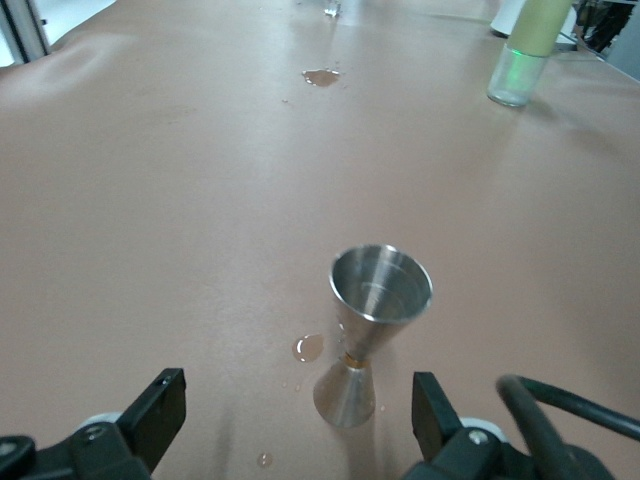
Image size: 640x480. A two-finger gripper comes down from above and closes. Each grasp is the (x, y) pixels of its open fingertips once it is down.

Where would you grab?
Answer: [[305, 293], [436, 339]]

